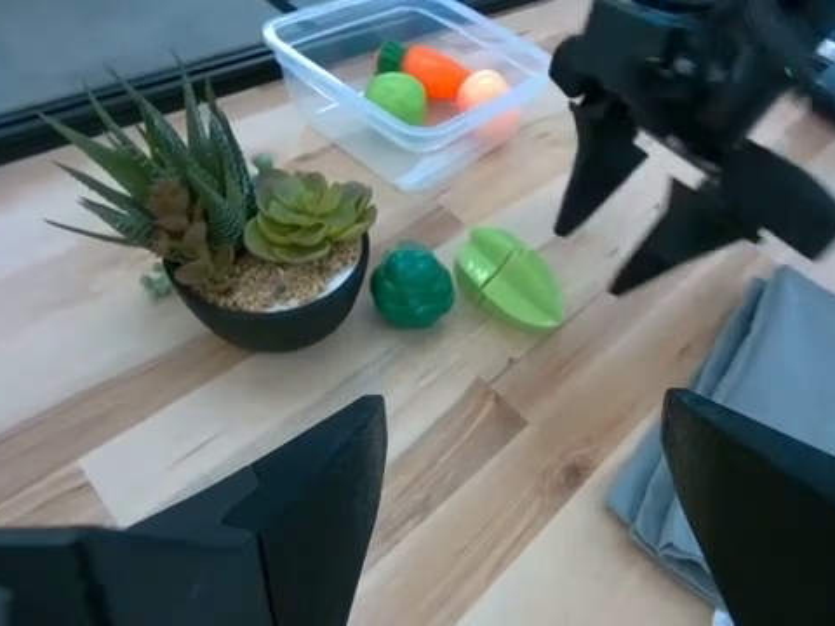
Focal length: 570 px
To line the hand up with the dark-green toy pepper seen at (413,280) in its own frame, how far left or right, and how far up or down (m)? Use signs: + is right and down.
-0.043, 0.033
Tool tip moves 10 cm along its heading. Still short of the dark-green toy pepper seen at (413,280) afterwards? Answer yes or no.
Yes
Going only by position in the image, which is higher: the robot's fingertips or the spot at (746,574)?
The robot's fingertips
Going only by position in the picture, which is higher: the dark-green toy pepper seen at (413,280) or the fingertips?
The dark-green toy pepper seen at (413,280)
